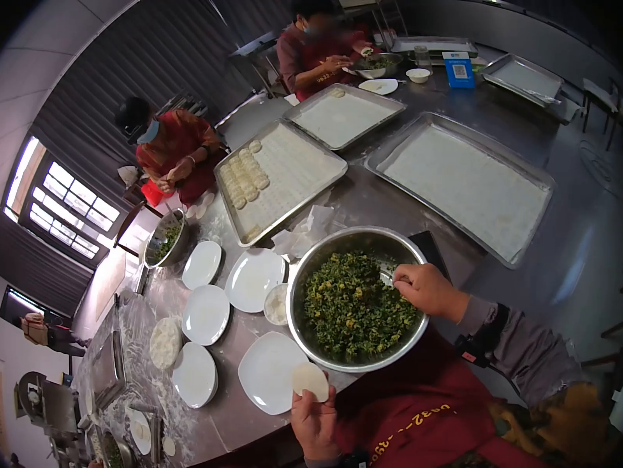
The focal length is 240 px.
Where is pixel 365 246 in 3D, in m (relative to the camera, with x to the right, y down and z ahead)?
(0.123, 0.028, 0.534)

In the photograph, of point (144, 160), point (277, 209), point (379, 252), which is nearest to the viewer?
point (379, 252)

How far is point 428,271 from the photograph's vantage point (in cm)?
31.5

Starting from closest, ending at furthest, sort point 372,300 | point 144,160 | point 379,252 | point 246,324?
point 372,300 < point 379,252 < point 246,324 < point 144,160

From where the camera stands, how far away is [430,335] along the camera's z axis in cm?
44.0

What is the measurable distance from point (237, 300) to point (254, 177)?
1.488 feet

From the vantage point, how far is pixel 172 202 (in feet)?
7.736

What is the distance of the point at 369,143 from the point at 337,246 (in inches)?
15.54

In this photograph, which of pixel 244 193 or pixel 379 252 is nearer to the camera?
pixel 379 252

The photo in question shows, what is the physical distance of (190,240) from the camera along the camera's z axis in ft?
2.851

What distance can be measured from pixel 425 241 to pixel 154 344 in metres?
0.847

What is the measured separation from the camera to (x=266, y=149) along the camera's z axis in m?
0.943

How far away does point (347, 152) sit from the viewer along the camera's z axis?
749mm

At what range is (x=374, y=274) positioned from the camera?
0.501m

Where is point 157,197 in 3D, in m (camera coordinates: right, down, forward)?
(-1.856, -0.488, 2.460)

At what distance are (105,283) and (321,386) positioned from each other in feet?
10.420

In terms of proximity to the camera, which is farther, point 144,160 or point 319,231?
point 144,160

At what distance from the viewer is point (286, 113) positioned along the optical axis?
3.248ft

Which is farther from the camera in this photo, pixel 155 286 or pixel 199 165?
pixel 199 165

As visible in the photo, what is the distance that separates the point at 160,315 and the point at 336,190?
0.771 metres

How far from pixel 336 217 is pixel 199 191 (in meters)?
0.703

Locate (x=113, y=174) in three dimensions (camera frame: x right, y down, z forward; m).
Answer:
(-2.789, -0.931, 2.478)

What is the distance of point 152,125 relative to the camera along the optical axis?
77.0cm
